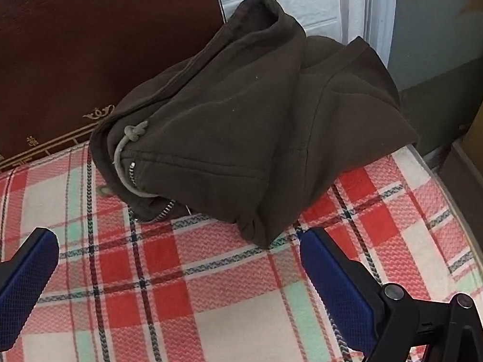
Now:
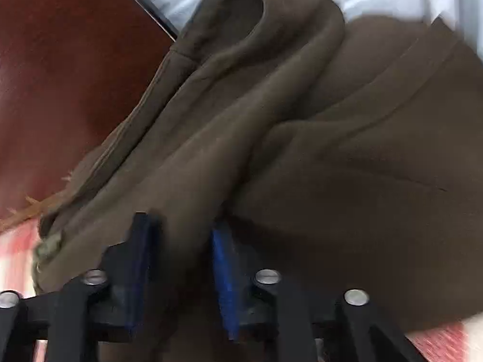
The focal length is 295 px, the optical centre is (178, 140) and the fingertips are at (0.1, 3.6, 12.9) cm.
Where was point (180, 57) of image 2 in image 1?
[228, 31]
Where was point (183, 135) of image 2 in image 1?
[227, 70]
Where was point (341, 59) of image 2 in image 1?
[308, 48]
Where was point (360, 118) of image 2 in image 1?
[329, 72]
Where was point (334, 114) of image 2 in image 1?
[316, 69]
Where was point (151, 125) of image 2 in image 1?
[207, 63]
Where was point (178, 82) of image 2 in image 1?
[225, 44]
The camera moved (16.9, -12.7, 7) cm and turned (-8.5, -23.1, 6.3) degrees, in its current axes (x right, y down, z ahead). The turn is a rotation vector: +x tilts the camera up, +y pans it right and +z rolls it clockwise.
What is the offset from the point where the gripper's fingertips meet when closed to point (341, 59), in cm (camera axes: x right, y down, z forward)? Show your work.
In image 1: (308, 48)
Lens distortion: too large to triangulate
Depth ≈ 13.5 cm
Right of the camera ≈ 8.6 cm
Down from the camera ≈ -4.3 cm
From the fingertips = (right, down, depth) − fingertips = (8.6, -4.3, 13.5) − (0.1, 3.6, 12.9) = (8.5, -7.9, 0.6) cm
Between the fingers? no
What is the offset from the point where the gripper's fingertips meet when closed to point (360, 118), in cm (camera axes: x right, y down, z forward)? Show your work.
In image 1: (329, 72)
Lens distortion: too large to triangulate
Depth ≈ 11.3 cm
Right of the camera ≈ 8.1 cm
Down from the camera ≈ -1.0 cm
From the fingertips = (right, down, depth) − fingertips = (8.1, -1.0, 11.3) − (0.1, 3.6, 12.9) = (8.0, -4.6, -1.6) cm
Between the fingers? no
